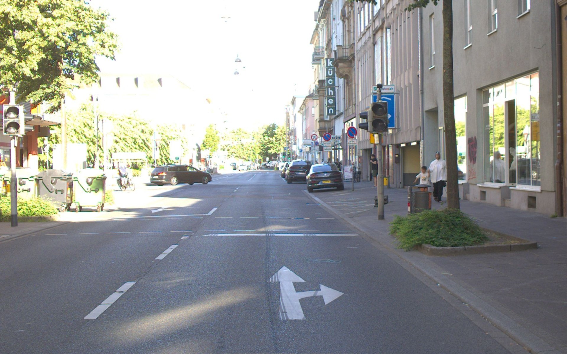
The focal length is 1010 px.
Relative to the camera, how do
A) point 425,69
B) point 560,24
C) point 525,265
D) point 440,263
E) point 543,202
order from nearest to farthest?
point 525,265, point 440,263, point 560,24, point 543,202, point 425,69

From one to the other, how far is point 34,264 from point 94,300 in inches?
188

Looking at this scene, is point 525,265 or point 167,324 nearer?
point 167,324

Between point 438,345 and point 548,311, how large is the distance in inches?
77.2

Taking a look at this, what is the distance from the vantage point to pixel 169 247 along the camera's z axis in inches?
713

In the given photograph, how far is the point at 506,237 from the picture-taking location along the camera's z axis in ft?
57.2

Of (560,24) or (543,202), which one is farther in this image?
(543,202)

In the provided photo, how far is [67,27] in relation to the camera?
36859 mm

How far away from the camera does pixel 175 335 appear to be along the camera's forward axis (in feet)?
29.2

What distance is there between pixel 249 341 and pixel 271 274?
193 inches

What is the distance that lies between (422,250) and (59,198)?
1455cm

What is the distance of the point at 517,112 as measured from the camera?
98.5 ft

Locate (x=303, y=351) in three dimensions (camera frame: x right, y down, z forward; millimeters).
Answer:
(176, 1420, 8113)

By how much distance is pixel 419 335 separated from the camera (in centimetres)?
885

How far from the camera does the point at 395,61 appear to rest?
50.3 meters

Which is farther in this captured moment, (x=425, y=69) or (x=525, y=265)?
(x=425, y=69)

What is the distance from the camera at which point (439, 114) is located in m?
38.6

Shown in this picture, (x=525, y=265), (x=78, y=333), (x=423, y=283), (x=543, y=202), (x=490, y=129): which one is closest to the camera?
(x=78, y=333)

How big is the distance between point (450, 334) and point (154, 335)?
2600 mm

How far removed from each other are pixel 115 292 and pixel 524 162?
56.7 ft

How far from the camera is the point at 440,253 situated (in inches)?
601

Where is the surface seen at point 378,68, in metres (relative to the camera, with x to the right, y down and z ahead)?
(5.68, -6.11, 59.40)

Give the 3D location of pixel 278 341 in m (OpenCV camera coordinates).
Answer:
(-0.03, 1.41, 8.53)
